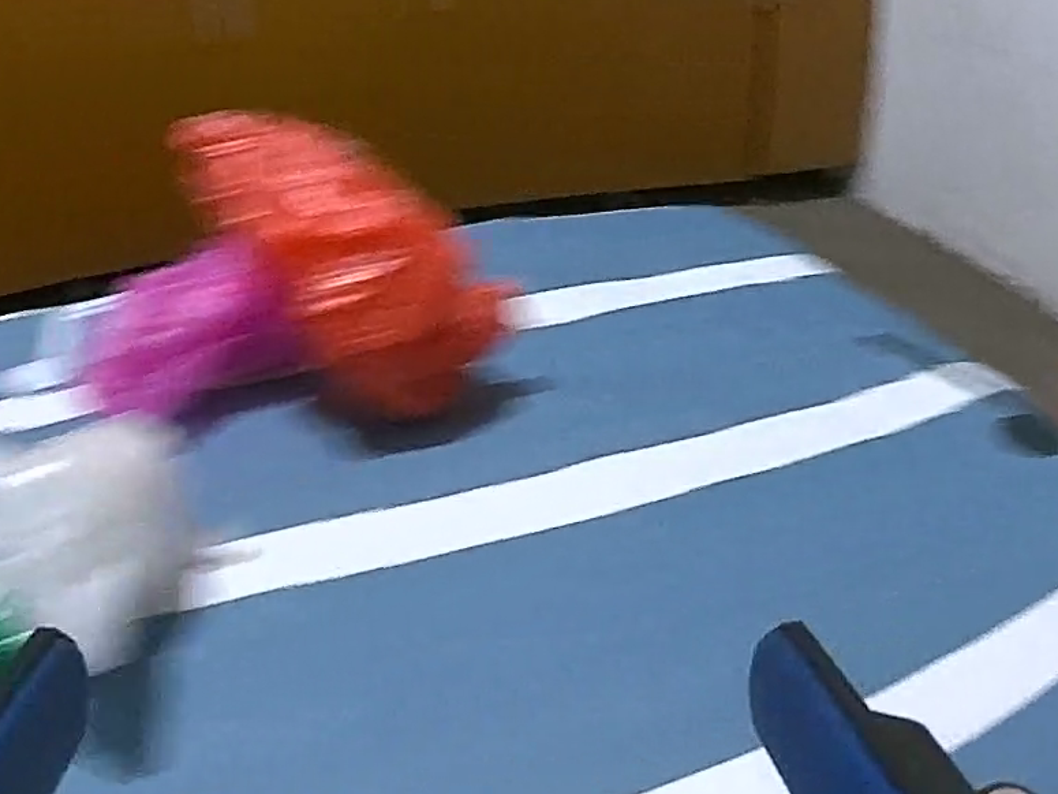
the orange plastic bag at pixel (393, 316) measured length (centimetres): 14
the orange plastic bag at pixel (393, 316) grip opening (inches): 2
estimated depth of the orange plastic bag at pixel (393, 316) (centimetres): 29
